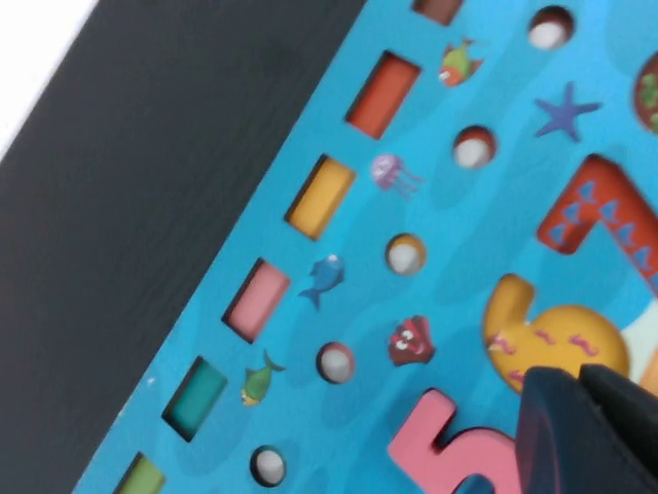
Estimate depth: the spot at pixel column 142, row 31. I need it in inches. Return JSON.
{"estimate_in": 9.1}

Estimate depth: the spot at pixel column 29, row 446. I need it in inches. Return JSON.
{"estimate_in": 9.3}

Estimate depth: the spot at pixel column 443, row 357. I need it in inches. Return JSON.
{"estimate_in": 6.4}

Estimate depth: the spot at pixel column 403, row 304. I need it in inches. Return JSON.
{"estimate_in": 6.7}

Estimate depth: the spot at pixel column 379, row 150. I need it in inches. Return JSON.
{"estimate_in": 6.9}

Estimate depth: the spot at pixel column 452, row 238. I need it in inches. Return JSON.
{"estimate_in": 6.5}

